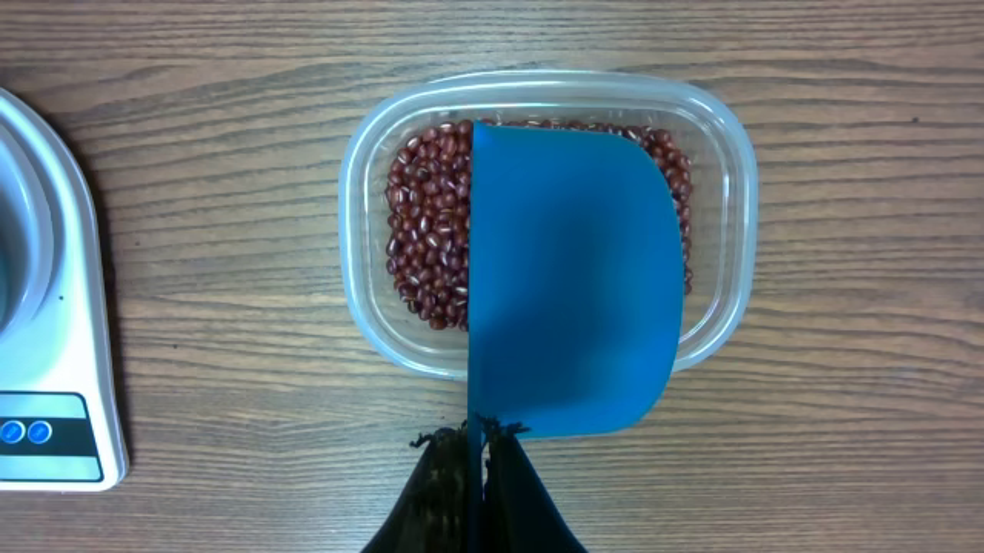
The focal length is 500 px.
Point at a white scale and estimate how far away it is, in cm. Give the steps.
Location: (63, 447)
Opposite edges: (63, 145), (63, 490)
Size in pixels = 490 - 145 = 345 px
Physical size ≈ 18.7 cm
Distance = focal length · physical size / size in pixels = 500 · 18.7 / 345 = 27.1 cm
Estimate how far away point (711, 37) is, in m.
0.25
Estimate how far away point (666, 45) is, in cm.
24.9
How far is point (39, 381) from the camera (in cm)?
25.6
